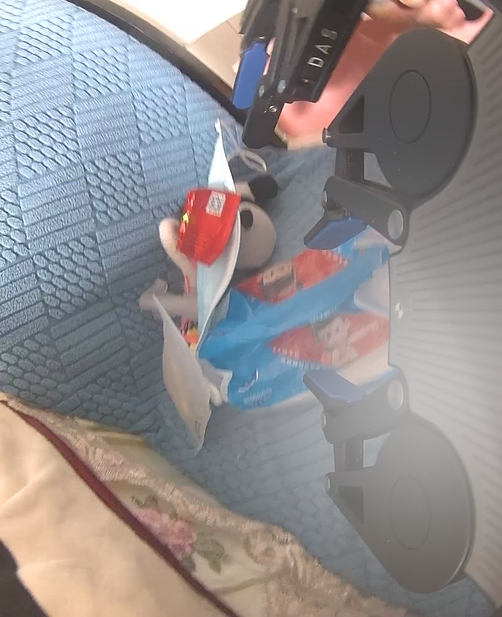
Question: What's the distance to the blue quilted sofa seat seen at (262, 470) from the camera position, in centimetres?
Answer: about 17.8cm

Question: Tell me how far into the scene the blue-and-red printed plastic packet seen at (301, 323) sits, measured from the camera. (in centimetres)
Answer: about 16.1cm

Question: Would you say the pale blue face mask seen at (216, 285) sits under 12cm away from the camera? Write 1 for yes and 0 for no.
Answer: 0

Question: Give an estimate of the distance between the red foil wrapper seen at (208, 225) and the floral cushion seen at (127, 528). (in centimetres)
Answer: about 19.9cm

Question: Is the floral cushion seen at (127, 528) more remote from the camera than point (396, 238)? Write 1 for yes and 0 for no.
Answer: 1

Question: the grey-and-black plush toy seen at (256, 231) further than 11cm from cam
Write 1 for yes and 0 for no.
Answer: 1

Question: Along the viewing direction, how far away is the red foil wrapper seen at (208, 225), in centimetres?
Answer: about 20.1cm

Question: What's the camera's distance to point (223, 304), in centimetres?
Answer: about 20.5cm

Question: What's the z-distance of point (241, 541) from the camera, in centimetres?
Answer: about 13.6cm

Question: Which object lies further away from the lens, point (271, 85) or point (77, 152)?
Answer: point (77, 152)

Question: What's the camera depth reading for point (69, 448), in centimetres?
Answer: about 15.4cm

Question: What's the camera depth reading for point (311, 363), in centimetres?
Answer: about 15.8cm

